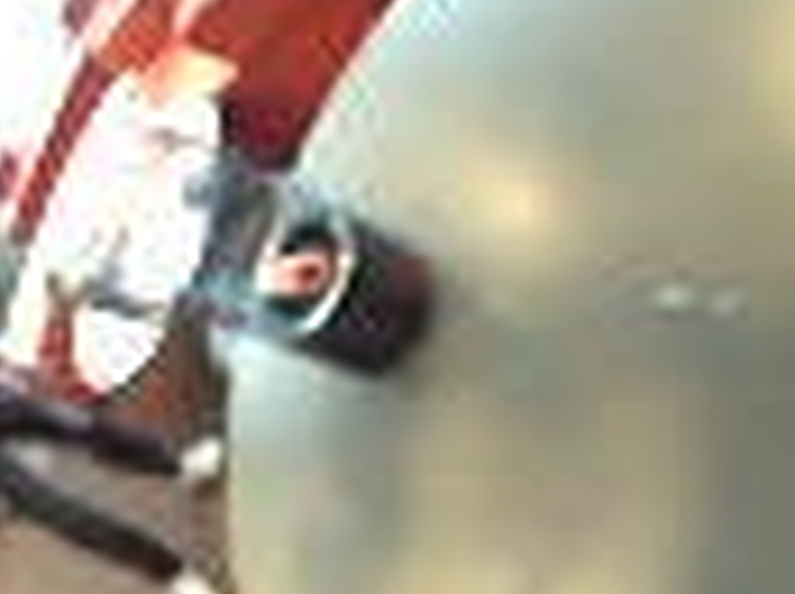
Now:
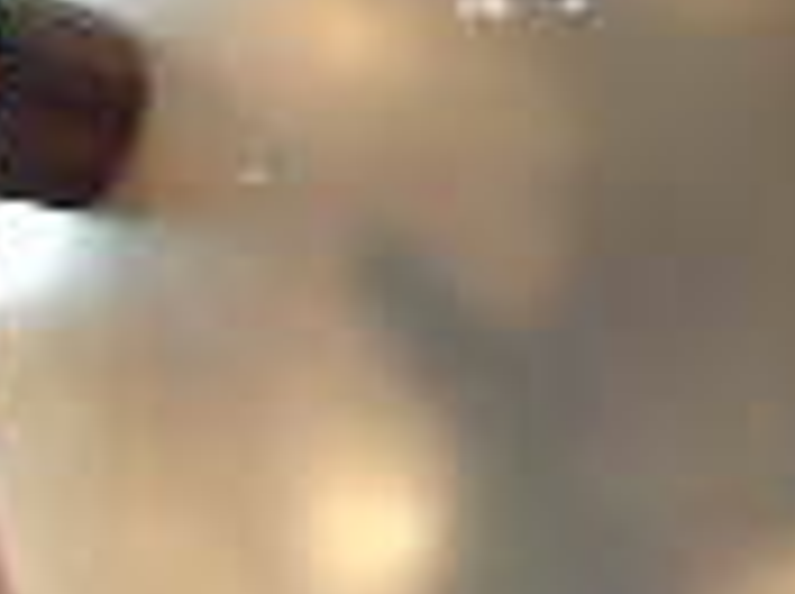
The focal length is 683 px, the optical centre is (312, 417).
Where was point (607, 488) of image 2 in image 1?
[721, 590]
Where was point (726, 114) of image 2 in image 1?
out of view
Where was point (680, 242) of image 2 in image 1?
[771, 455]
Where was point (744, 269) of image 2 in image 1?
out of view
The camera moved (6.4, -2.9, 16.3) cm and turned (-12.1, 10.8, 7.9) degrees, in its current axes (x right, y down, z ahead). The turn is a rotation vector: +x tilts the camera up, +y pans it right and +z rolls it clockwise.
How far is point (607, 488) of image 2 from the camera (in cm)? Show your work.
Same point in image 1: (721, 590)
Lens distortion: too large to triangulate
Estimated depth: about 18.8 cm
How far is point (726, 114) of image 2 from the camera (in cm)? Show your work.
Same point in image 1: out of view, so can't triangulate
Estimated depth: about 15.9 cm
